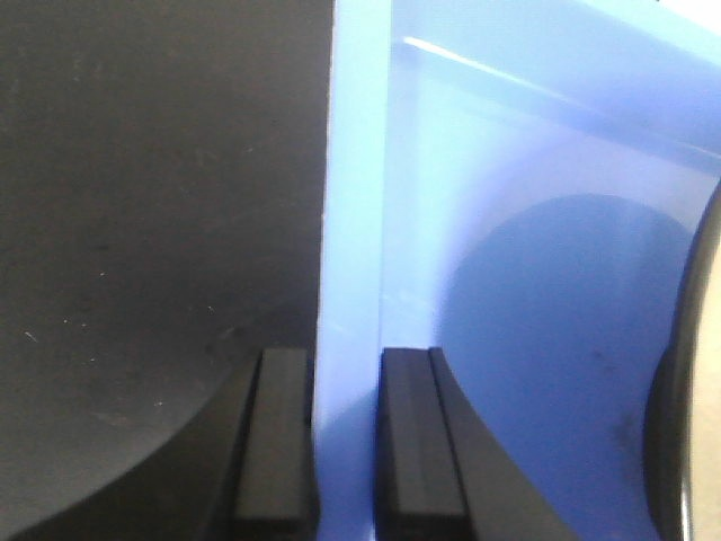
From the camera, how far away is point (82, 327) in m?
0.310

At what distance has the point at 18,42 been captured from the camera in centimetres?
33.4

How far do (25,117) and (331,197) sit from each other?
10.99 inches

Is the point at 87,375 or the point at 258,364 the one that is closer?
the point at 258,364

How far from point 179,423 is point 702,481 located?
249mm

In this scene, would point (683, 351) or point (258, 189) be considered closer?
point (683, 351)

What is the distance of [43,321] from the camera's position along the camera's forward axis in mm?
303

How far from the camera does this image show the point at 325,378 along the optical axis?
0.106 metres

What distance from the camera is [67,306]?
309mm

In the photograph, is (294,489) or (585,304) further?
(585,304)

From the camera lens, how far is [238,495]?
0.072 m

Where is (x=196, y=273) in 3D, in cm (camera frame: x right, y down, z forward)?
(-9.1, 1.4, 34.0)

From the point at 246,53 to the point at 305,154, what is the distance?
8.6cm

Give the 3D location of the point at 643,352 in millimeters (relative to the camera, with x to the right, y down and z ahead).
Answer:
(117, 40, 222)

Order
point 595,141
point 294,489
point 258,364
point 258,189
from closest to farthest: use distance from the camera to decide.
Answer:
point 294,489 < point 258,364 < point 595,141 < point 258,189

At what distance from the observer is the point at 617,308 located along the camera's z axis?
221 mm

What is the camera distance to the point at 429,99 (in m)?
0.212

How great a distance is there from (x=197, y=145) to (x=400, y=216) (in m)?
0.206

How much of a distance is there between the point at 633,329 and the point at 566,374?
40 mm

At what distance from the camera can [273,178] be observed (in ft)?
1.217

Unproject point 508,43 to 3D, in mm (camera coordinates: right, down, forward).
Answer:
(61, -77, 210)

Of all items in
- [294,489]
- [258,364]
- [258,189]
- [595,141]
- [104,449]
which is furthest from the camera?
[258,189]

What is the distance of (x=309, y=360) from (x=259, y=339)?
25.0 cm
